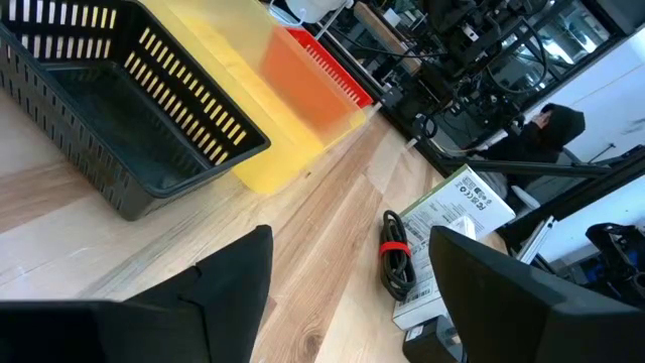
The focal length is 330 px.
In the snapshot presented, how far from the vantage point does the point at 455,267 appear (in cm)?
8.9

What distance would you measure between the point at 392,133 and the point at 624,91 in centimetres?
390.1

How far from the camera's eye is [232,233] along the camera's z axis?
24.5 cm

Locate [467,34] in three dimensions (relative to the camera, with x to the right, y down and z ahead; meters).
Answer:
(0.211, -0.224, 0.482)

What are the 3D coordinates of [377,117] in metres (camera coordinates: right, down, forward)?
(0.107, -0.139, 0.669)

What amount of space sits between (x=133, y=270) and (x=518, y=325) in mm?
190

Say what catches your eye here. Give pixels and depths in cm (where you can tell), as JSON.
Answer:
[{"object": "red tie", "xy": [394, 246]}, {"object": "white box", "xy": [456, 206], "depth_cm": 38.1}]

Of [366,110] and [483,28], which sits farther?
[366,110]

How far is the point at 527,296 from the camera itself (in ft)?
0.21

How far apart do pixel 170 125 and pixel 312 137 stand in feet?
0.63

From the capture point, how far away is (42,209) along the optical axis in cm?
17.3

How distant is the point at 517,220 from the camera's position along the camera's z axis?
2.360 ft

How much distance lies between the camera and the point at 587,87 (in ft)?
11.06

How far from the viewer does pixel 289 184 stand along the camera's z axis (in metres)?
0.33

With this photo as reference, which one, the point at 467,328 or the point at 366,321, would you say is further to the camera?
the point at 366,321

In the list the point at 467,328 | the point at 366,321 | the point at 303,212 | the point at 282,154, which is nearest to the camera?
the point at 467,328

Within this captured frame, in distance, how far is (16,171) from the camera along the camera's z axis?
17.5 centimetres

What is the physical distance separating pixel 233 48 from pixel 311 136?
0.16 meters
